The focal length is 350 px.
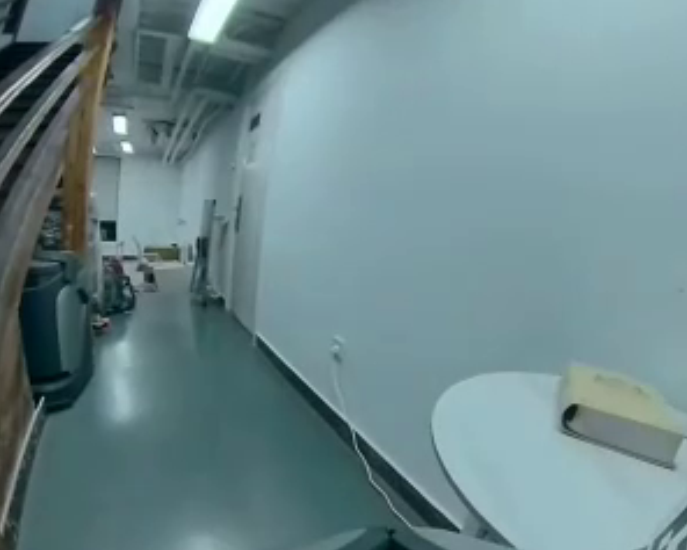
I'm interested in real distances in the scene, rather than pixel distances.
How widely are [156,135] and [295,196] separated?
129.61 inches

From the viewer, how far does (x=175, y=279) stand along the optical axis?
434.0 centimetres

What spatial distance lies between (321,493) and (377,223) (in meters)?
1.060

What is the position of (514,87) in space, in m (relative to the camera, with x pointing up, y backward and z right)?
(0.546, -0.896, 0.453)

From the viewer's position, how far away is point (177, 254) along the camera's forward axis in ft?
15.118

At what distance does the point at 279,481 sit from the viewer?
1.165m

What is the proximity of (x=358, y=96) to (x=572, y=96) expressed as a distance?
41.17 inches

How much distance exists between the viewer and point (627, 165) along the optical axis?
62.4 centimetres

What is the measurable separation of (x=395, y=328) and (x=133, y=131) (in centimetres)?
453.2

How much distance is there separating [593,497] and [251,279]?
2758 millimetres

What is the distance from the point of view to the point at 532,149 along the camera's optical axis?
0.836 metres

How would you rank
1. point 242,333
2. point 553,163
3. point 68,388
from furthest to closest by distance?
point 242,333 > point 68,388 > point 553,163

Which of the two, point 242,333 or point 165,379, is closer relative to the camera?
point 165,379

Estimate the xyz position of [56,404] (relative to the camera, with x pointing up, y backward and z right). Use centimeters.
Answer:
(-54.1, -137.9, -140.2)

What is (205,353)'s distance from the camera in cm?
235.7

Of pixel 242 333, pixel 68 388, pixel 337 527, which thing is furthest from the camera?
pixel 242 333

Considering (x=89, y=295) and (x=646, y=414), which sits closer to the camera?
(x=646, y=414)

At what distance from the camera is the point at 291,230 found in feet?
7.025

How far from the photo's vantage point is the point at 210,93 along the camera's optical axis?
3.544 metres

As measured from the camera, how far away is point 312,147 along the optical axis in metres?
1.974

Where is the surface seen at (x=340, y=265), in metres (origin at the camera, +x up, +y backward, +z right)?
(0.044, -1.622, -0.016)

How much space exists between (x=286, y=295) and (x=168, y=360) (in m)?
0.907

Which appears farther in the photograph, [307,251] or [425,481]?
[307,251]
